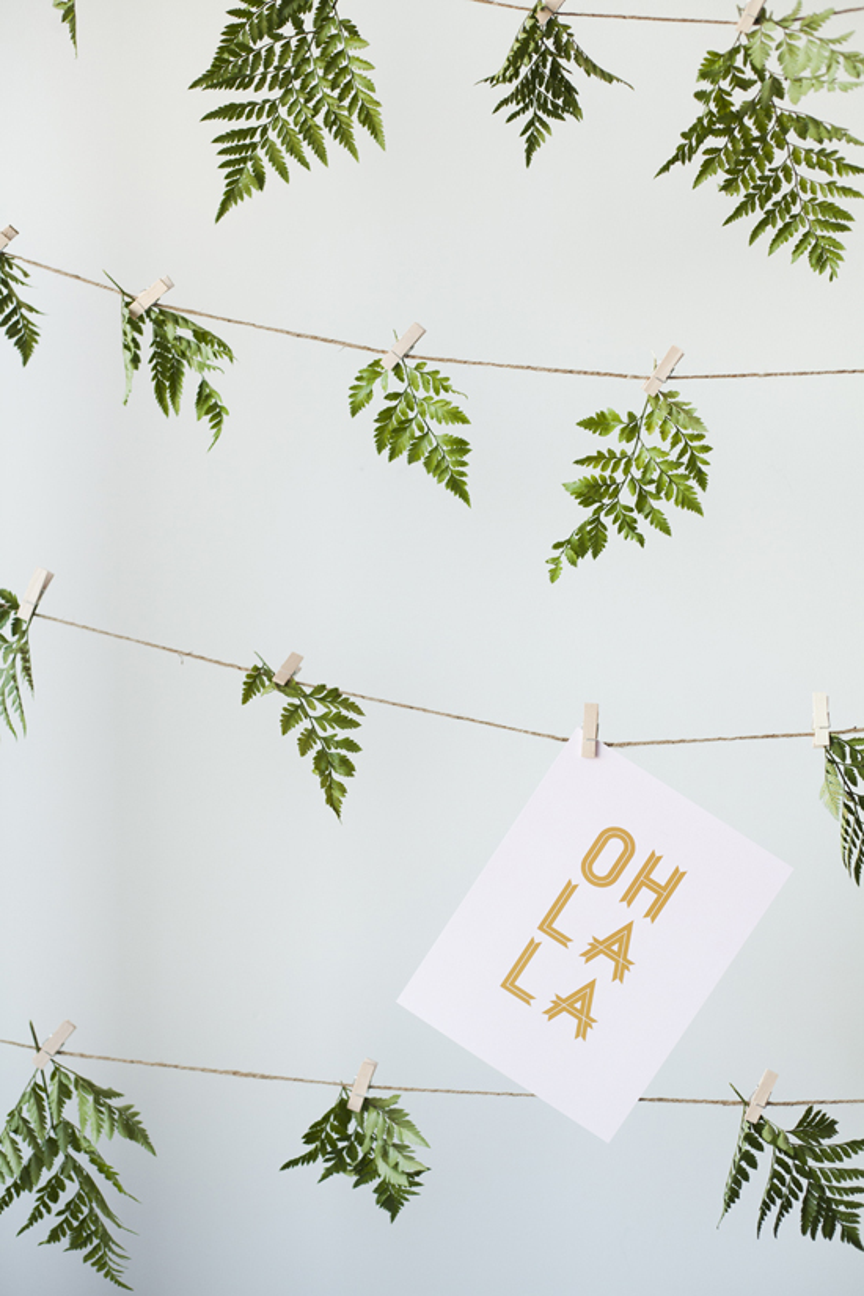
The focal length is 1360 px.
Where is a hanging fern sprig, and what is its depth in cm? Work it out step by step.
Location: (637, 476)
Opposite edges: (550, 580), (693, 409)
Apparent size = √((693 - 550)² + (580 - 409)²) = 223 px
Actual size ≈ 17.4 cm
Distance = focal length × actual size / apparent size = 1360 × 17.4 / 223 = 106.1 cm
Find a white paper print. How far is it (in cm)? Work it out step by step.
Location: (594, 935)
Opposite edges: (500, 1070), (691, 803)
Apparent size = √((691 - 500)² + (1070 - 803)²) = 328 px
Actual size ≈ 25.5 cm
Distance = focal length × actual size / apparent size = 1360 × 25.5 / 328 = 105.7 cm
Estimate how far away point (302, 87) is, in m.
1.027
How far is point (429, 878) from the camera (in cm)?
128.6
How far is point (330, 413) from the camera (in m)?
1.270
